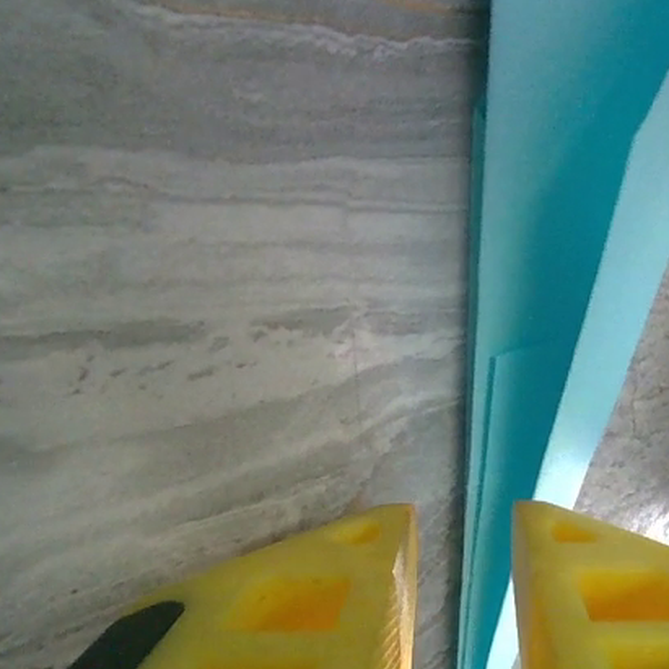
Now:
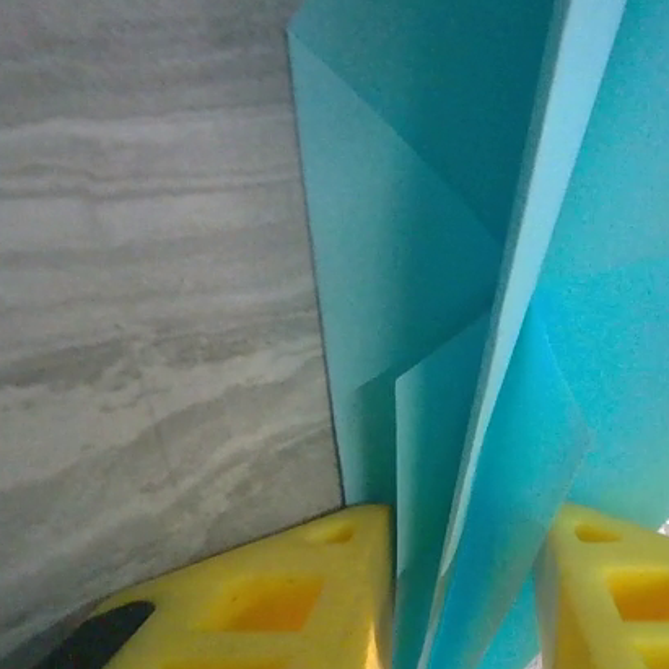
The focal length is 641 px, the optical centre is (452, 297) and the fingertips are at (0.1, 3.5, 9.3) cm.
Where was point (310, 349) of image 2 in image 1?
[458, 337]
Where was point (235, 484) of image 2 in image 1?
[397, 432]
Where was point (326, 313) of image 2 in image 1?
[473, 311]
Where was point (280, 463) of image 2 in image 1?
[428, 423]
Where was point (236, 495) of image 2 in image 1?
[396, 442]
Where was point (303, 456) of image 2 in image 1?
[443, 422]
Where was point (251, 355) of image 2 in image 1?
[421, 335]
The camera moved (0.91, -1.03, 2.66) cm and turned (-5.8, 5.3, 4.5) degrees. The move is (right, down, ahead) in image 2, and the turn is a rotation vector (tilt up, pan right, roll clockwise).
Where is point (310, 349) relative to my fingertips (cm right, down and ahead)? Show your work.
Same point in image 1: (458, 337)
Lens distortion: small
Without the rotation = (458, 337) rotated by (5.8, -5.3, -4.5) degrees = (399, 274)
Shift in x = 399 - 310 = 89 px
Pixels from centre = 399 - 452 = -53 px
Depth = (focal length * move right - pixels from centre * move ahead) / shift = (641 * 0.91 - (-53) * 2.66) / 89 = (583.31 - (-140.98)) / 89 = 724.29 / 89 = 8.1 cm
Right of the camera = (x - centre x) * depth / focal length = (310 - 452) * 8.1 / 641 = -1.8 cm
Down from the camera = (y - centre y) * depth / focal length = (349 - 297) * 8.1 / 641 = 0.7 cm
From the fingertips = (right, down, depth) - fingertips = (-1.8, 0.7, 8.1) - (0.1, 3.5, 9.3) = (-1.9, -2.8, -1.2) cm
Between the fingers? no
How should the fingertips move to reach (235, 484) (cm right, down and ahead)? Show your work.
Same point in image 1: (397, 432)
Lens distortion: small
Without the rotation = (397, 432) rotated by (5.8, -5.3, -4.5) degrees = (346, 373)
Shift in x = 346 - 235 = 111 px
Pixels from centre = 346 - 452 = -106 px
Depth = (focal length * move right - pixels from centre * move ahead) / shift = (641 * 0.91 - (-106) * 2.66) / 111 = (583.31 - (-281.96)) / 111 = 865.27 / 111 = 7.8 cm
Right of the camera = (x - centre x) * depth / focal length = (235 - 452) * 7.8 / 641 = -2.6 cm
Down from the camera = (y - centre y) * depth / focal length = (484 - 297) * 7.8 / 641 = 2.3 cm
From the fingertips = (right, down, depth) - fingertips = (-2.6, 2.3, 7.8) - (0.1, 3.5, 9.3) = (-2.7, -1.2, -1.5) cm
Between the fingers? maybe
